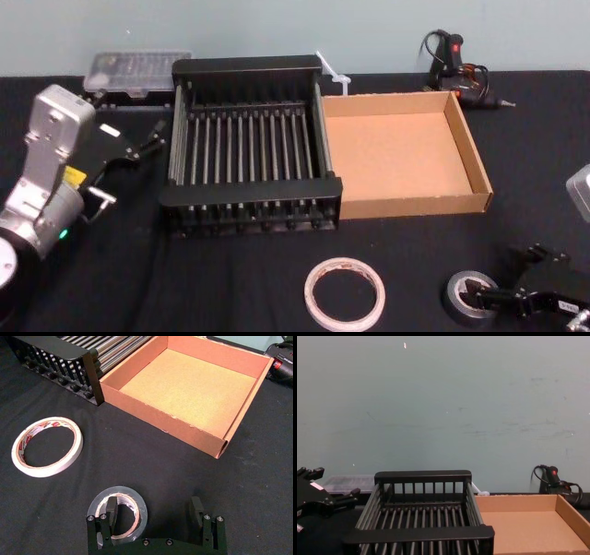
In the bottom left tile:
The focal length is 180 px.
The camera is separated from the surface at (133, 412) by two hundred seventy-three millimetres.
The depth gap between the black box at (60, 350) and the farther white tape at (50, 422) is forty millimetres.
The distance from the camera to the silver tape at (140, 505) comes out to one hundred ninety-five millimetres.
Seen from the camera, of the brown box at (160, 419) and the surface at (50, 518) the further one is the brown box at (160, 419).
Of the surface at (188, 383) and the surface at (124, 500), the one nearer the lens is the surface at (124, 500).
